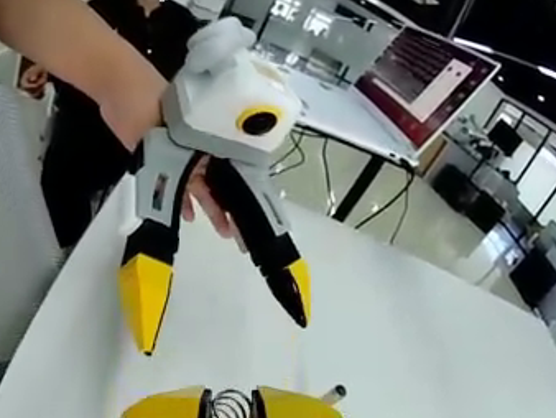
Distance from camera to the spot at (41, 232) minus distance to the spot at (176, 413): what is it? (Unit: cm) No need to be exact.

17

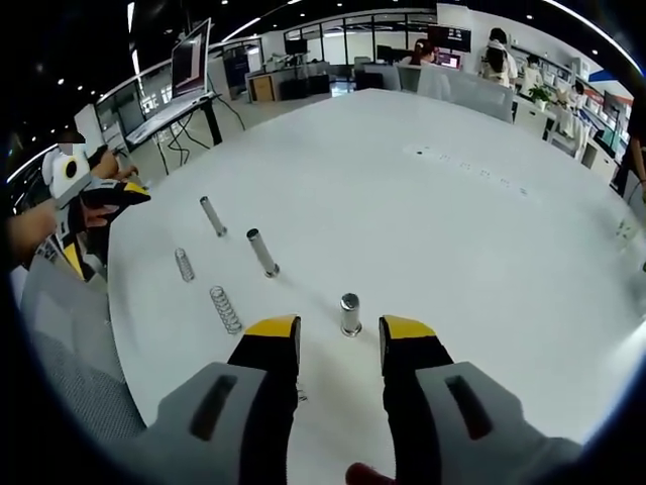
Distance from camera to the spot at (279, 199) minus distance to the spot at (183, 351): what is it? (Unit: cm) No need to be exact.

17

